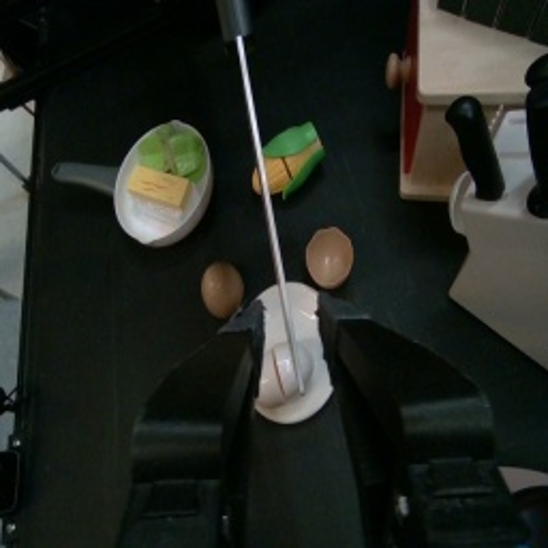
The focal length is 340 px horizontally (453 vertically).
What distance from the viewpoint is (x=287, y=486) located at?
0.925 ft

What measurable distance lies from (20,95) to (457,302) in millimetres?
632

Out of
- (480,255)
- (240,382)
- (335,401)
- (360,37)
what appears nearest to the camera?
(240,382)

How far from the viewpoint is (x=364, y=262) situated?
1.064ft

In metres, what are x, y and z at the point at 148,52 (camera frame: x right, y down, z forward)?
(-0.183, -0.250, 0.485)

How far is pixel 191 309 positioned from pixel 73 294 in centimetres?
15.2

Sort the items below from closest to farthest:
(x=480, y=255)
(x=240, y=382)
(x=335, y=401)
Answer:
(x=240, y=382) → (x=480, y=255) → (x=335, y=401)

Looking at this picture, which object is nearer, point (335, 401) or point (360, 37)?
point (335, 401)

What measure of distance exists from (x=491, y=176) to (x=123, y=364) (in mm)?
341

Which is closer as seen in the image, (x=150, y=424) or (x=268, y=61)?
(x=150, y=424)

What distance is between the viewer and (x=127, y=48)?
0.499 meters

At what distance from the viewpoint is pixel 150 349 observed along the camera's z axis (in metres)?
0.346

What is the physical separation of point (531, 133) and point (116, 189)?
14.59 inches

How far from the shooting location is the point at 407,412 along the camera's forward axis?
0.236 ft

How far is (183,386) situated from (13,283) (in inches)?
19.43

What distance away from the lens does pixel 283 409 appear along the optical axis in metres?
0.291

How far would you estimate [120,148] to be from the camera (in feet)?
1.441

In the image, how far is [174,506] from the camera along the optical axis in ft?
0.223

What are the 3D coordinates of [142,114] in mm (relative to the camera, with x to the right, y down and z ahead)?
(-177, -168, 449)

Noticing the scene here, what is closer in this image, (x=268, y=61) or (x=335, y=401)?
(x=335, y=401)

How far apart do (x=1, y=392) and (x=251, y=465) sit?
27.2 cm

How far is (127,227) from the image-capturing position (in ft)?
1.197

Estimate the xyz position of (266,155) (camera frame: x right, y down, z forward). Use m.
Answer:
(-0.008, -0.096, 0.339)
